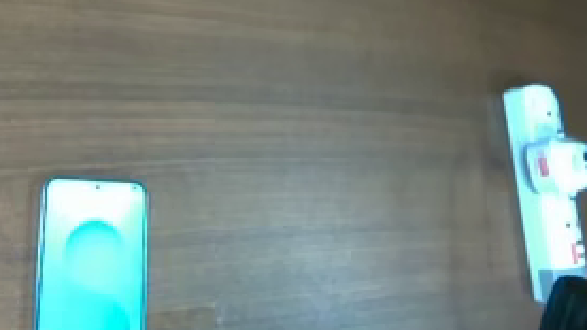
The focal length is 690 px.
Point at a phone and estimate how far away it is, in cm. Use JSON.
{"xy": [94, 211], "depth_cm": 44.3}
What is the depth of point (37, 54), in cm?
45.8
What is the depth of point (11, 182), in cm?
42.9
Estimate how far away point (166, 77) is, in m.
0.502
